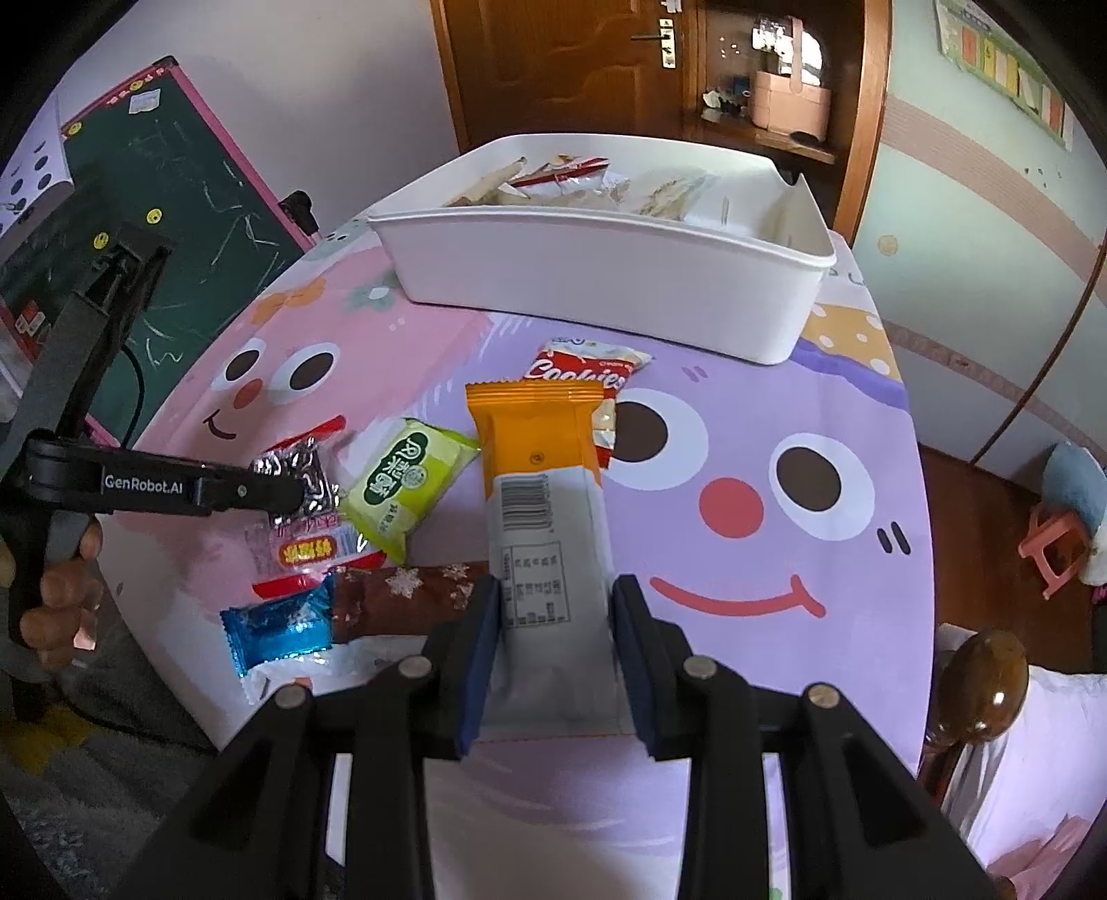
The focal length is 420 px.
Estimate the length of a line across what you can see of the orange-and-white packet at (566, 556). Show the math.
True span ≈ 3.5 cm
Opposite edges: (490, 560), (610, 555)
Span in pixels = √((610 − 490)² + (560 − 555)²) = 120 px
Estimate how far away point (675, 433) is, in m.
0.218
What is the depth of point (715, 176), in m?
0.318
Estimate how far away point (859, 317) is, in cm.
26.8
